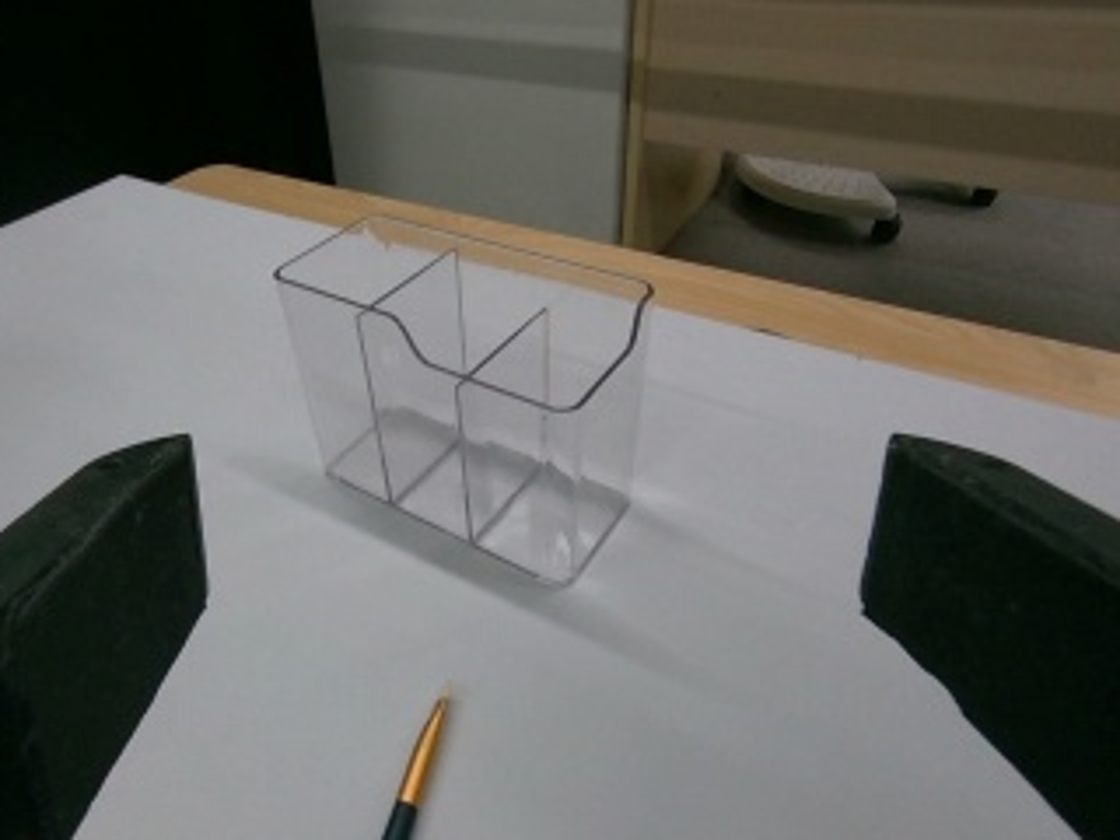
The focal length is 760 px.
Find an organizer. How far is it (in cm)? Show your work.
Pixel: (467, 341)
Endpoints: (420, 517), (489, 242)
Apparent size = √((489 − 420)² + (517 − 242)²) = 284 px
Physical size ≈ 11.2 cm
Distance from the camera = focal length × physical size / apparent size = 760 × 11.2 / 284 = 30.0 cm
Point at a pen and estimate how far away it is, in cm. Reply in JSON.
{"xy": [418, 778], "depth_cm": 22.6}
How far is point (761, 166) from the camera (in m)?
1.797
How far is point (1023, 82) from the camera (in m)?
1.099
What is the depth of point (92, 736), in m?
0.070
